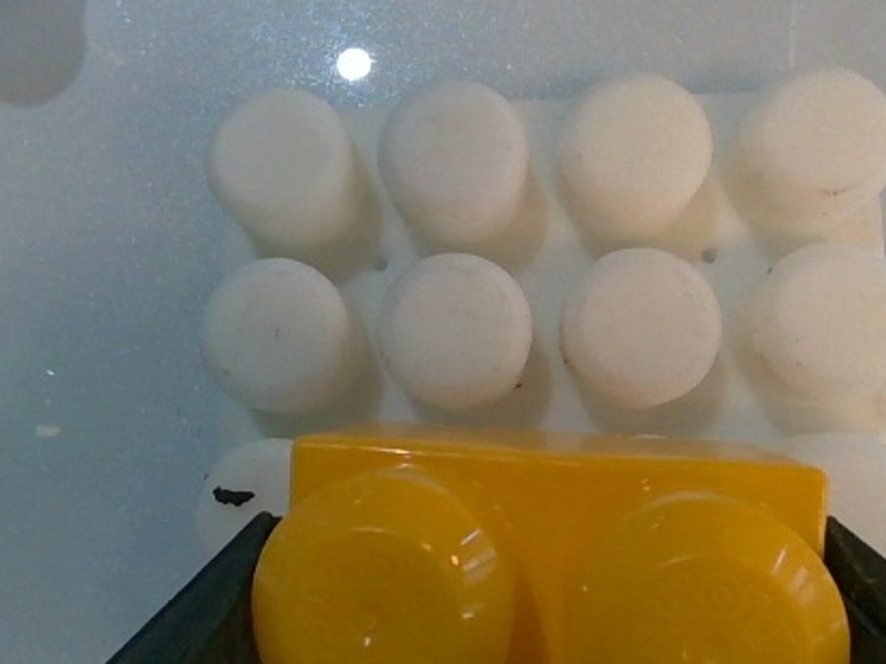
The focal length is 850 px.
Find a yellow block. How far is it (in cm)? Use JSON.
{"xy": [631, 586], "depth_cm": 7.7}
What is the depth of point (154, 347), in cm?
17.7
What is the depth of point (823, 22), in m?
0.173
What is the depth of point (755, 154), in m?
0.145
